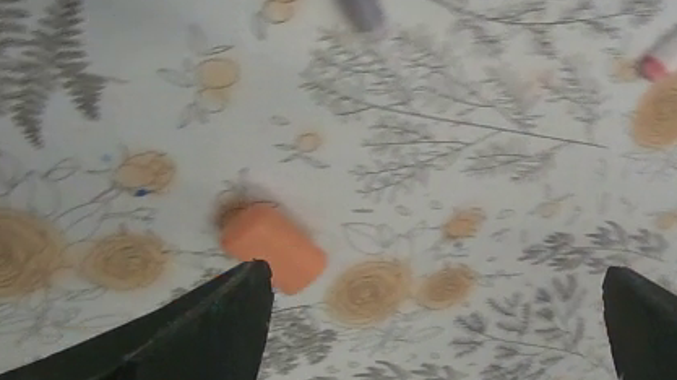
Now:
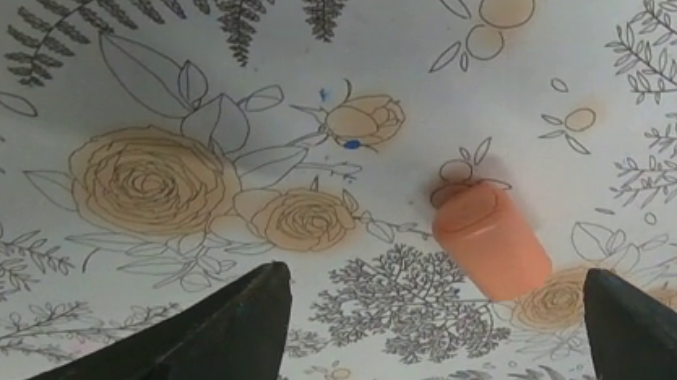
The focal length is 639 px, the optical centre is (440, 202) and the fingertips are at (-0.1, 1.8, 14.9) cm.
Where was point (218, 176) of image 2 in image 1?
[45, 236]
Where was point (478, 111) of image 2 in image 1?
[227, 150]
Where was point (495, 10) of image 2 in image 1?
[210, 77]
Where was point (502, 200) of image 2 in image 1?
[275, 216]
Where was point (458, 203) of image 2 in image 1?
[241, 225]
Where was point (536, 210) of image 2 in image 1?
[306, 219]
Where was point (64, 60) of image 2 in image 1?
out of view
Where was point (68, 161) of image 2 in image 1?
out of view
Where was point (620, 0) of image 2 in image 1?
[296, 55]
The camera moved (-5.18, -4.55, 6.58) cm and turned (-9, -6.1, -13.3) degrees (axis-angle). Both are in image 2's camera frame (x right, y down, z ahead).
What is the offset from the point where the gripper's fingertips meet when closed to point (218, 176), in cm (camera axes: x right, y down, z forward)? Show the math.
Same point in image 1: (45, 236)
Lens distortion: small
With the camera's turn undone = (45, 236) rotated by (9, 6.1, 13.3) degrees = (142, 57)
Disparity in y = 57 - 176 = -119 px
Pixels from centre = 57 - 202 = -145 px
Depth = (focal length * move down - pixels from centre * move ahead) / disparity = (639 * (-4.55) - (-145) * 6.58) / (-119) = (-2907.45 - (-954.1)) / (-119) = -1953.35 / (-119) = 16.4 cm
Right of the camera = (x - centre x) * depth / focal length = (218 - 440) * 16.4 / 639 = -5.7 cm
Down from the camera = (y - centre y) * depth / focal length = (176 - 202) * 16.4 / 639 = -0.7 cm
From the fingertips = (right, down, depth) - fingertips = (-5.7, -0.7, 16.4) - (-0.1, 1.8, 14.9) = (-5.6, -2.5, 1.5) cm
Would closing now pinch that exact spot? no
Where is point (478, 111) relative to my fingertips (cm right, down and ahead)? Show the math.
Same point in image 1: (227, 150)
Lens distortion: small
With the camera's turn undone = (227, 150) rotated by (9, 6.1, 13.3) degrees = (324, 10)
Disparity in x = 324 - 478 = -154 px
Pixels from centre = 324 - 440 = -116 px
Depth = (focal length * move right - pixels from centre * move ahead) / disparity = (639 * (-5.18) - (-116) * 6.58) / (-154) = (-3310.02 - (-763.28)) / (-154) = -2546.74 / (-154) = 16.5 cm
Right of the camera = (x - centre x) * depth / focal length = (478 - 440) * 16.5 / 639 = 1.0 cm
Down from the camera = (y - centre y) * depth / focal length = (111 - 202) * 16.5 / 639 = -2.3 cm
From the fingertips = (right, down, depth) - fingertips = (1.0, -2.3, 16.5) - (-0.1, 1.8, 14.9) = (1.1, -4.1, 1.6) cm
Would closing now pinch that exact spot? no
